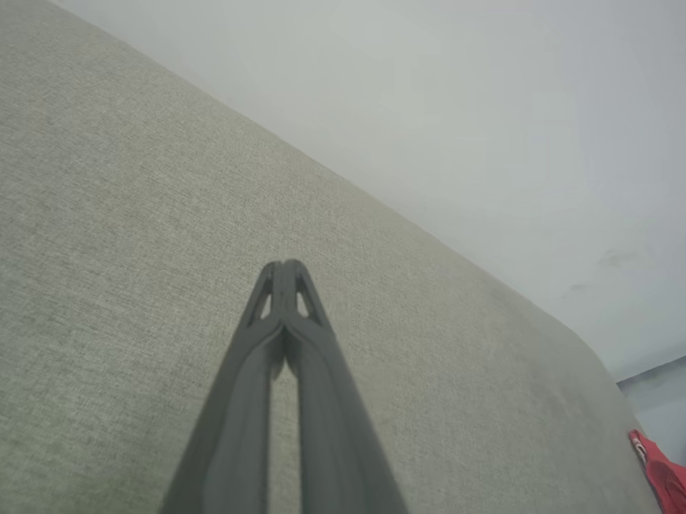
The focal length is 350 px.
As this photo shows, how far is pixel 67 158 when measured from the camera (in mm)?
192

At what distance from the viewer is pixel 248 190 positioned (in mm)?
287

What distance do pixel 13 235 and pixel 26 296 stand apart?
0.035 meters

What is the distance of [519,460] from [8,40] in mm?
518

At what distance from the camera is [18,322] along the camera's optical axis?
131mm

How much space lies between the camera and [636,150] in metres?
0.632

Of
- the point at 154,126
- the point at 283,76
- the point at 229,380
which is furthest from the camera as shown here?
the point at 283,76

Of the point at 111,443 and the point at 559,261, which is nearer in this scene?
the point at 111,443

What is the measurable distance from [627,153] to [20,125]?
2.696ft

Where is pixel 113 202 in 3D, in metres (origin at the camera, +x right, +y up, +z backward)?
(-0.137, 0.033, -0.194)

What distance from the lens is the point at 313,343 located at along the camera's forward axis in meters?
0.073

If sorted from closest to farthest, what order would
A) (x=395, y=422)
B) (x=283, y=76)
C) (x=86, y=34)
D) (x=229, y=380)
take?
(x=229, y=380), (x=395, y=422), (x=86, y=34), (x=283, y=76)

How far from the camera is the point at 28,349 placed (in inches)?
5.09

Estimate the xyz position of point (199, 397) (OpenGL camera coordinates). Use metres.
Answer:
(-0.070, -0.069, -0.164)

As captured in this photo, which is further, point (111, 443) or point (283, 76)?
point (283, 76)

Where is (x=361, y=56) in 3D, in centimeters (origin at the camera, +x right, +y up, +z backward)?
(2.7, 29.7, -51.0)

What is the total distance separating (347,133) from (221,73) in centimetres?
22.1

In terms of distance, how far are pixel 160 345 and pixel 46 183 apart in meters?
0.114

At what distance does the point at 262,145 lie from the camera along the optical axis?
365mm

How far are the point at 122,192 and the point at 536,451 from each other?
0.382 metres

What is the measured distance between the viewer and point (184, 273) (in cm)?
19.8

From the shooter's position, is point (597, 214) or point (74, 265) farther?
point (597, 214)

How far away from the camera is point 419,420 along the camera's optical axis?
0.819 feet
